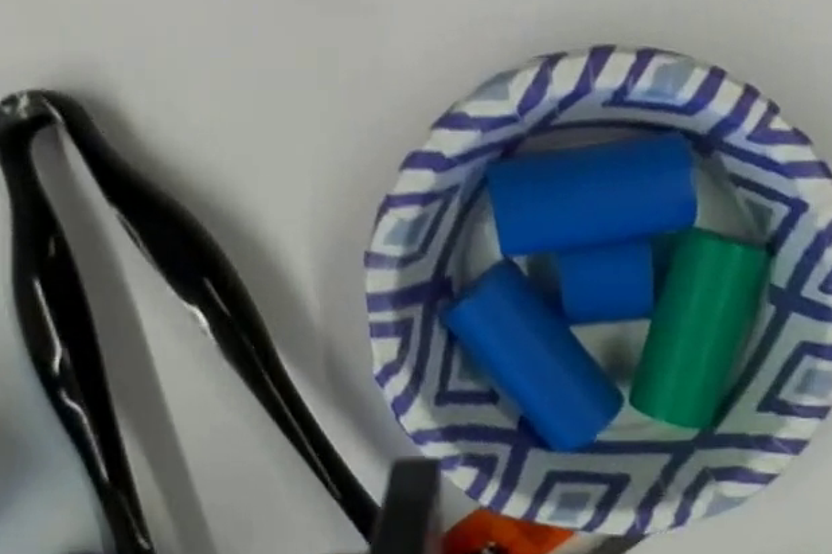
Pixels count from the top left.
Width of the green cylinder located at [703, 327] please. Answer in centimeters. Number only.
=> 3.1
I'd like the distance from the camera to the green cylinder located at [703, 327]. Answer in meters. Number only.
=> 0.308
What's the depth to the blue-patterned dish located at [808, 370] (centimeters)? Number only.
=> 30.7
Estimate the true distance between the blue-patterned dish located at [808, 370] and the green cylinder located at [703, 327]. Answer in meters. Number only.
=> 0.035
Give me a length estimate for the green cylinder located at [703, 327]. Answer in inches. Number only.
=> 2.4
